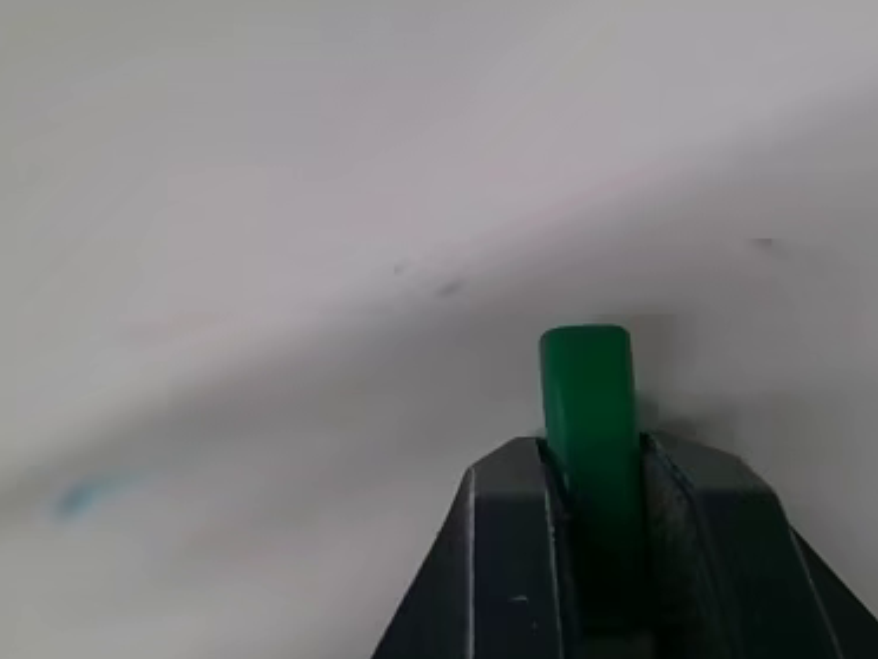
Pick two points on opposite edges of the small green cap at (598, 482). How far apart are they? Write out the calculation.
True span ≈ 3.1 cm
Edges: (584, 327), (611, 623)
Apparent span = √((611 − 584)² + (623 − 327)²) = 297 px
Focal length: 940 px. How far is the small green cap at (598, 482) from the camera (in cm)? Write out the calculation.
Distance from the camera = focal length × true span ÷ apparent span = 940 × 3.1 ÷ 297 = 9.8 cm
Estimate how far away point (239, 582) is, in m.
0.098
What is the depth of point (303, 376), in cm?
11.1
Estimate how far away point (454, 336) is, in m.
0.113
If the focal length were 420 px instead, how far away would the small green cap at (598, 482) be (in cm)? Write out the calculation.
Distance from the camera = focal length × true span ÷ apparent span = 420 × 3.1 ÷ 297 = 4.4 cm
